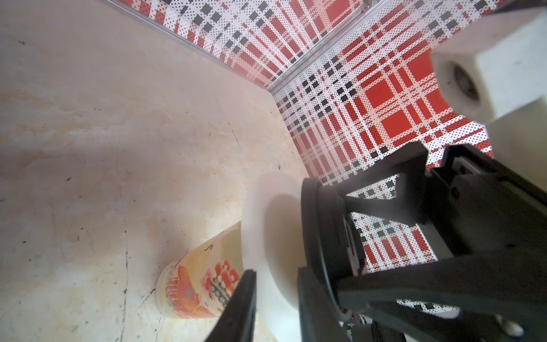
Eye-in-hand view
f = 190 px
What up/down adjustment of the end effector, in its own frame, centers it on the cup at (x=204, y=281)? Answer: Down: 2.3 in.
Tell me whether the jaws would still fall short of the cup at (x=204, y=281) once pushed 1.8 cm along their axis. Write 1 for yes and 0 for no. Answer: 1
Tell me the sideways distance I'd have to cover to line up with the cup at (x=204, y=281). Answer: Left: 2.3 in.
